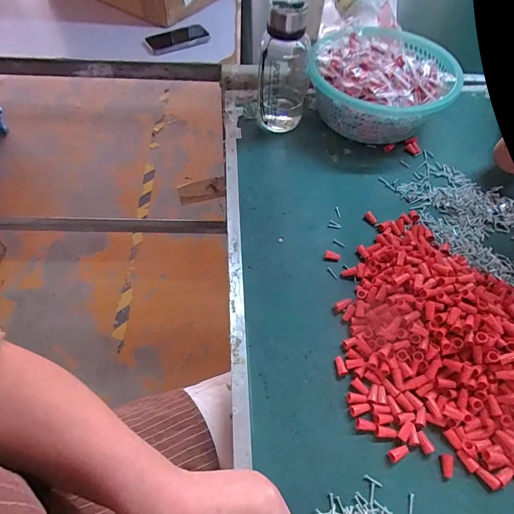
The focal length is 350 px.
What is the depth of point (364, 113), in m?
0.644
